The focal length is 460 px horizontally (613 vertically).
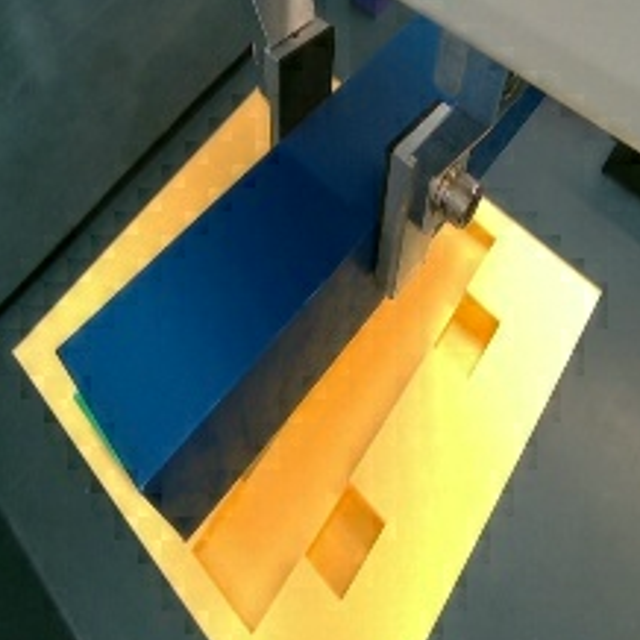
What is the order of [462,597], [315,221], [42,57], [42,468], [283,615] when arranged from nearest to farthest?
[315,221]
[283,615]
[462,597]
[42,468]
[42,57]

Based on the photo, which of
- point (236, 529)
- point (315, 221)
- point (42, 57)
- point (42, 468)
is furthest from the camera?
point (42, 57)

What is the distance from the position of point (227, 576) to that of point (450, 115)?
0.605 ft

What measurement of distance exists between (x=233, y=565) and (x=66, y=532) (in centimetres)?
11.7

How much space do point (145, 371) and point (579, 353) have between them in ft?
0.931

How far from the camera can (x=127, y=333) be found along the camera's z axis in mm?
108

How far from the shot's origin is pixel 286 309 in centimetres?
11.2

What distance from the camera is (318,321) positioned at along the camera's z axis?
0.124 meters

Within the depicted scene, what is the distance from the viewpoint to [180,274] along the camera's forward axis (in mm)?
115

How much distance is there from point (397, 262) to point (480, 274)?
0.151 m

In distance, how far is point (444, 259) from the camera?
269mm

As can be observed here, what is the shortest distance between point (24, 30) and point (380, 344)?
0.281 metres

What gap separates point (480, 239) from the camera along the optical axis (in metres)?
0.271

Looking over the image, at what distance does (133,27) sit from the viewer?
1.103ft

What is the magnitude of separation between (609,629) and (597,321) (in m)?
0.140

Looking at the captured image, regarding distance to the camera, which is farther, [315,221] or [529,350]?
[529,350]

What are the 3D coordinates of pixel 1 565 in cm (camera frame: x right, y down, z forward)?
(-17.1, 9.9, 24.5)

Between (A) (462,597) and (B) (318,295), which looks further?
(A) (462,597)

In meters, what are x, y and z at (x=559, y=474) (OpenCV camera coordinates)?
(0.142, 0.068, 0.272)

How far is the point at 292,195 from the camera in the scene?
0.415 feet

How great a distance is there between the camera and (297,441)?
0.780 feet

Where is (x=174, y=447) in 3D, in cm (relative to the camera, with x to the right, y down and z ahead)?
(-3.1, 2.0, 9.8)

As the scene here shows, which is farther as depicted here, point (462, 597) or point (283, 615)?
point (462, 597)
